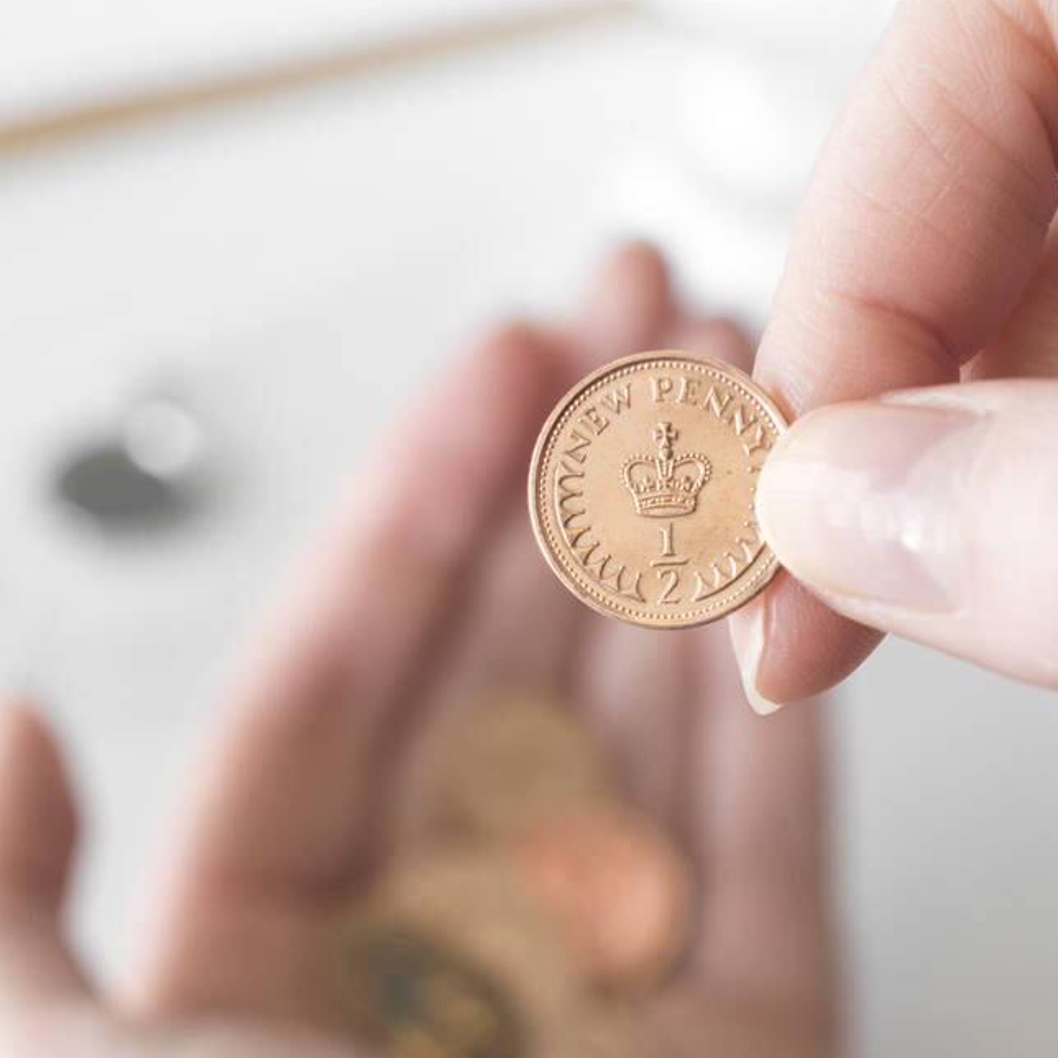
I'm wondering how far the copper coin @ (656,488) is from the pile of coins in palm @ (529,945). [centimetres] Answer in a sentence.
The pile of coins in palm @ (529,945) and the copper coin @ (656,488) sit about 8.7 centimetres from each other.
I'm wondering how far the spot at (649,828) is from the blurred dark coin @ (431,1009). [centimetres] Answer in a sentence.
The blurred dark coin @ (431,1009) and the spot at (649,828) sit about 3.1 centimetres from each other.
I'm wondering how far the spot at (68,10) is from the spot at (209,411). [centimetres] Answer in a sentence.
The spot at (209,411) and the spot at (68,10) sit about 5.7 centimetres from each other.
Distance of the spot at (25,321) from the lens, in centimetres? Answer in a sentence.
Along the camera's viewing axis, the spot at (25,321) is 29.7 centimetres out.
Tell me: the spot at (209,411) or the spot at (649,828), which is nearer the camera? Answer in a sentence.
In this photo, of the spot at (209,411) and the spot at (649,828), the one closer to the camera is the spot at (649,828).
